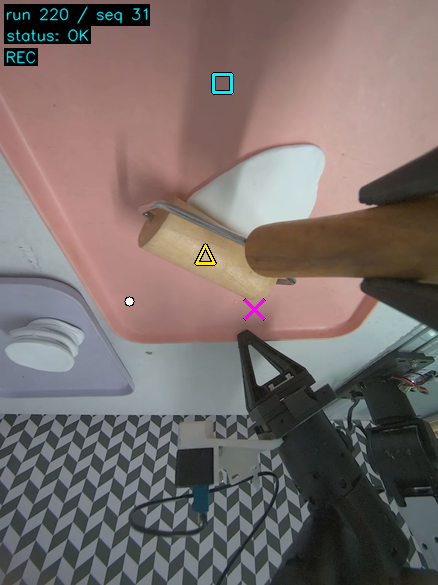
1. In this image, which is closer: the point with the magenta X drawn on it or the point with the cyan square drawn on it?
Going with the point with the cyan square drawn on it.
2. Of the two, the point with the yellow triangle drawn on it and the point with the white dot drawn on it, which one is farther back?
The point with the white dot drawn on it is further.
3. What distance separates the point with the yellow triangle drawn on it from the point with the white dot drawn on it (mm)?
About 136 mm apart.
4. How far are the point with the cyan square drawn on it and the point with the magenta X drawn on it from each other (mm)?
approx 214 mm
